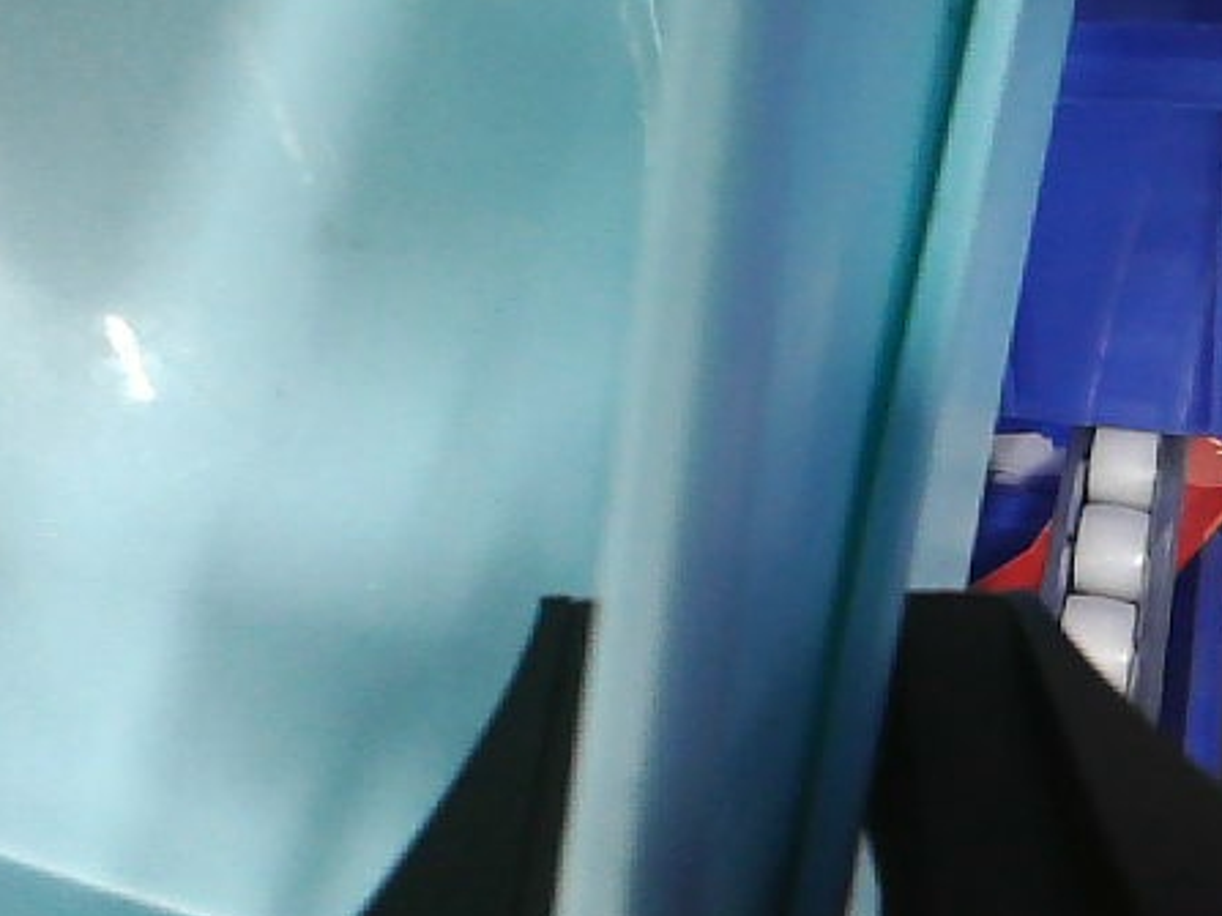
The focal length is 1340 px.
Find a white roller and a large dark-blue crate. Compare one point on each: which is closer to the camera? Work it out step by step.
White roller: at (1122, 458), depth ≈ 50.0 cm
Large dark-blue crate: at (1212, 307), depth ≈ 40.5 cm
Comparison: 40.5 < 50.0
Closer: large dark-blue crate
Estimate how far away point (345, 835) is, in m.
0.207
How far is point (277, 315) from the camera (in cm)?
21.2
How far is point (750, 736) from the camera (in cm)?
8.1
